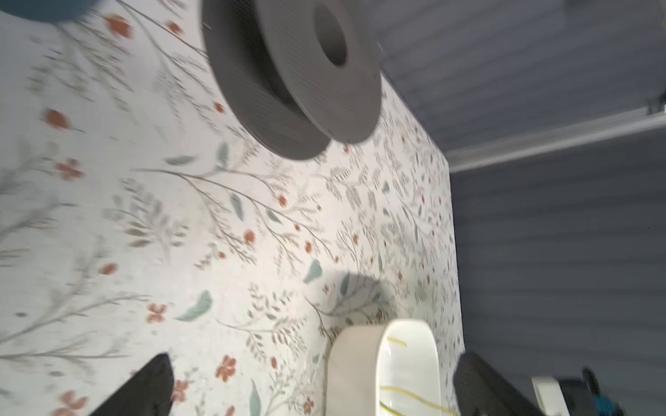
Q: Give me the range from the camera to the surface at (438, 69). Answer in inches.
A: 23.5 in
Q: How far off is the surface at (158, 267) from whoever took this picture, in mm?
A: 188 mm
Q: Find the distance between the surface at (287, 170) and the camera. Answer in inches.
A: 11.9 in
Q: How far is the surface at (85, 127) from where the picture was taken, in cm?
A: 16.3 cm
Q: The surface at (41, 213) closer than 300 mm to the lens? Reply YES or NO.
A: YES
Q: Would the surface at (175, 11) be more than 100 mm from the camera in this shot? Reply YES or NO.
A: YES
